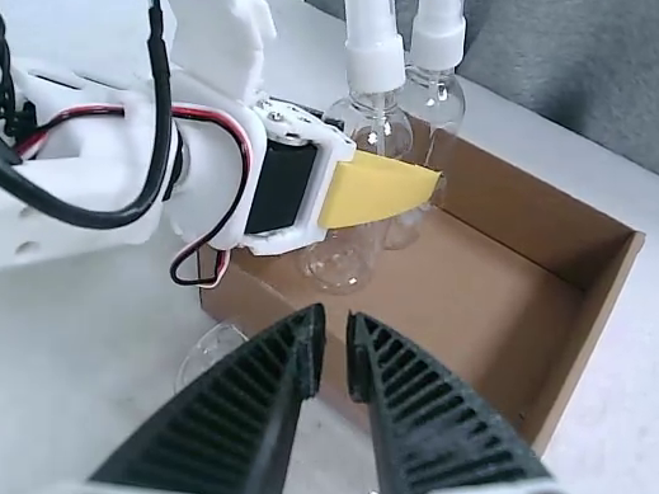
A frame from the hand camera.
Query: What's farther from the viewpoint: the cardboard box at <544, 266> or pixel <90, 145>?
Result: cardboard box at <544, 266>
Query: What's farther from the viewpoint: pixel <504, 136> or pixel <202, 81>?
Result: pixel <504, 136>
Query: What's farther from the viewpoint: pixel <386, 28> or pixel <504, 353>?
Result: pixel <504, 353>
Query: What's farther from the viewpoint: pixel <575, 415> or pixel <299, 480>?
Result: pixel <575, 415>
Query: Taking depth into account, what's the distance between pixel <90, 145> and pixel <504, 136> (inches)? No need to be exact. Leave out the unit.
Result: 15
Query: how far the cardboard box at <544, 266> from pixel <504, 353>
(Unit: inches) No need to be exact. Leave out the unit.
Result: 3
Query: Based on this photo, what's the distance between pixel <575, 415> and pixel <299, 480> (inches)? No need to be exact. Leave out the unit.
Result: 6
